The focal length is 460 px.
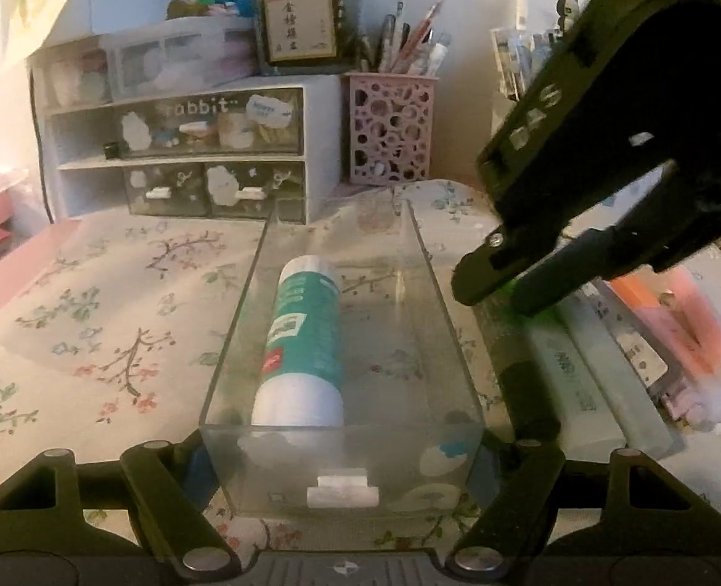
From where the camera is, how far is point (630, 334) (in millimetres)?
179

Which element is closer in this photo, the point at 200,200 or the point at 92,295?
the point at 92,295

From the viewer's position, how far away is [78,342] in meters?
0.191

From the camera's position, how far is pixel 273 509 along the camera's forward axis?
0.396ft

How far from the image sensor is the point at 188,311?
21.2 centimetres

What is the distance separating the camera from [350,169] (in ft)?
1.237

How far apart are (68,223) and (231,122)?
16.9cm

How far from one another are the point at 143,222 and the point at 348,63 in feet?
0.654

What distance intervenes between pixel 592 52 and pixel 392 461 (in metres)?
0.107

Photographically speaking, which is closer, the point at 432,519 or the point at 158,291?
the point at 432,519

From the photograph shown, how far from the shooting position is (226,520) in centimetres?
12.2

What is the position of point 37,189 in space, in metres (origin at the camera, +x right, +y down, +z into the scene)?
(-0.388, -0.131, 0.445)

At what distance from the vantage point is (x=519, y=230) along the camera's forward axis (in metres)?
0.128

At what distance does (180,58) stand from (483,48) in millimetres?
253

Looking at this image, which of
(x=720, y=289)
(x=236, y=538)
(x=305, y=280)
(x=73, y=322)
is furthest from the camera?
(x=720, y=289)

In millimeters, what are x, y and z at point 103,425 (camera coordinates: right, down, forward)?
(-97, 49, 149)

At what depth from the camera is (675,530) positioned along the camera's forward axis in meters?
0.056

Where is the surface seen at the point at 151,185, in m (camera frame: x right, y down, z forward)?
(-0.151, -0.080, 0.304)

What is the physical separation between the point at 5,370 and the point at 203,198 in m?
0.178

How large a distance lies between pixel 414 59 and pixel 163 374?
11.40 inches

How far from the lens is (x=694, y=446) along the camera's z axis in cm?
14.2

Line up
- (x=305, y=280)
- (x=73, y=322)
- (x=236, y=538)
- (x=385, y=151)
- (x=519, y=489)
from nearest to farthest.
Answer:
(x=519, y=489) < (x=236, y=538) < (x=305, y=280) < (x=73, y=322) < (x=385, y=151)

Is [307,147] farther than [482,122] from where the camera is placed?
No
